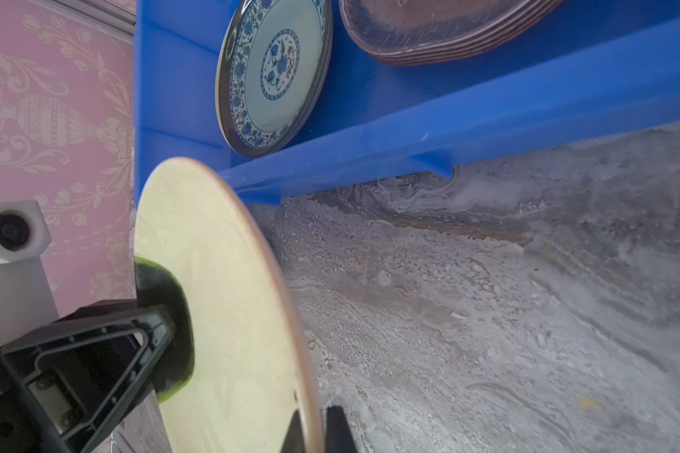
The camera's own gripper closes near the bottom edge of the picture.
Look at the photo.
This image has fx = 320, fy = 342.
Question: Give the along-axis distance from the fingertip plane to the blue-patterned plate seen at column 275, row 50. [centimeters] A rough figure will do. Don't use digits.
Answer: twenty-six centimetres

Question: Sideways adjustment for the blue-patterned plate seen at column 275, row 50 (centimeters)? A rough figure will do. Don't use digits.
Answer: four centimetres left

Question: Forward distance along the approach axis, fingertips to the bright blue plastic bin seen at column 654, row 46 (centimeters)? A rough figure will do. Don't use digits.
Answer: two centimetres

Question: How do I reposition the tool tip sideways and up or down so it's aimed at the bright blue plastic bin seen at column 654, row 46 (centimeters)? A rough figure will do. Don't use digits.
Answer: eight centimetres right, then nine centimetres up

Question: Seen from my wrist camera, is the blue-patterned plate seen at column 275, row 50 above or below my line, and how far (centimeters)? A rough figure will do. Don't use digits.
Answer: ten centimetres up

